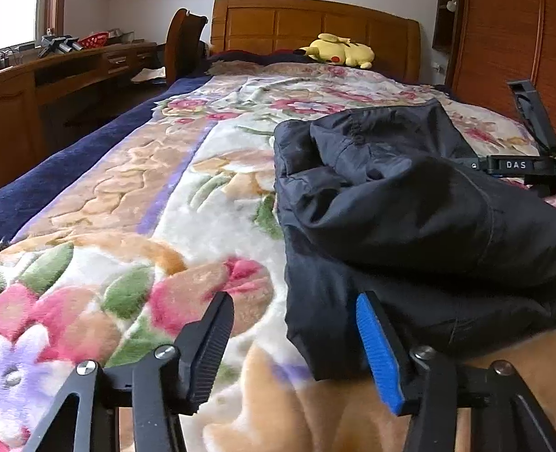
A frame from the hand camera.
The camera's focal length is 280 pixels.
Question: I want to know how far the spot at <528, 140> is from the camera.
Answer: It's about 62.0 cm away.

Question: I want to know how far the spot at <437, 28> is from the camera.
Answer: It's about 136.7 cm away.

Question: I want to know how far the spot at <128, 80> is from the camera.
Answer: It's about 126.4 cm away.

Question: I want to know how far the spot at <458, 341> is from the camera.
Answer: It's about 11.7 cm away.

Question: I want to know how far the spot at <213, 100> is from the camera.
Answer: It's about 69.2 cm away.

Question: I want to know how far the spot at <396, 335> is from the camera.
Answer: It's about 8.1 cm away.

